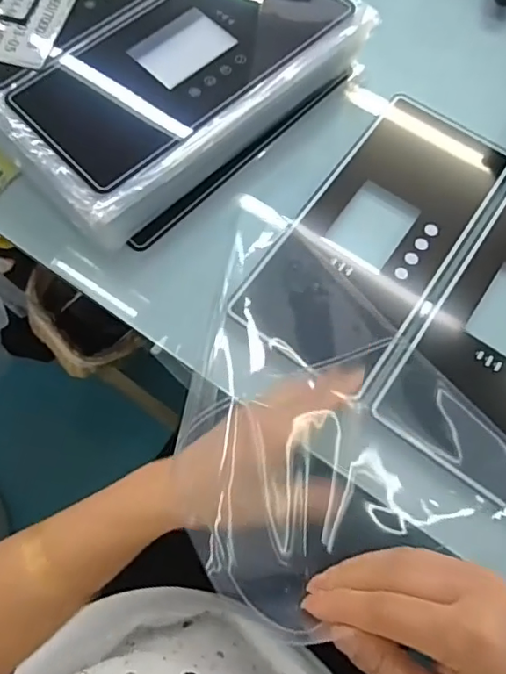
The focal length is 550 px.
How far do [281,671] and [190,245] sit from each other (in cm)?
38.7

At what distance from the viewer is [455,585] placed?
0.27m

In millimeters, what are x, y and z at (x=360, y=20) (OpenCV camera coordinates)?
(96, -284, 477)

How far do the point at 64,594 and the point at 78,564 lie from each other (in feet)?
0.09

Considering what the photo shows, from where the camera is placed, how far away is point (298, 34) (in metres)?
0.46

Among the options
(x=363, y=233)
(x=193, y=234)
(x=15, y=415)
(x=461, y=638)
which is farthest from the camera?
(x=15, y=415)

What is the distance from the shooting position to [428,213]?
48.4 centimetres

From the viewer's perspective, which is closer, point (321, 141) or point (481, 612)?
point (481, 612)

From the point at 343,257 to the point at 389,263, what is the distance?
0.04 m

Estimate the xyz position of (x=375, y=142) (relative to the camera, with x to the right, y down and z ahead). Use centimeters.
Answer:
(12.0, -19.1, 53.1)

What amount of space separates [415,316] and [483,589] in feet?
0.75

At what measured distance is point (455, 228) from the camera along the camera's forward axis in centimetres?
48.0

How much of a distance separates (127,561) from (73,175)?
0.897 feet

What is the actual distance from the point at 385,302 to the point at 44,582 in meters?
0.32

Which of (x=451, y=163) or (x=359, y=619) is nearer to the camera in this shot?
(x=359, y=619)

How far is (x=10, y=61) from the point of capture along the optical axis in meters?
0.43

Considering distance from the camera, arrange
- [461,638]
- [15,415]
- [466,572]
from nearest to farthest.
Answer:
1. [461,638]
2. [466,572]
3. [15,415]

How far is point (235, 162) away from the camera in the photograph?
1.582ft

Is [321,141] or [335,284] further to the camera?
[321,141]

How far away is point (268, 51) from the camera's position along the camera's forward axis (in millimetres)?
449

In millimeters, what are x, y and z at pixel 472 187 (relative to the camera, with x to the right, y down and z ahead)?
(195, -135, 493)

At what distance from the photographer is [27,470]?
39.46 inches

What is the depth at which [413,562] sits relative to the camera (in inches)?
11.54
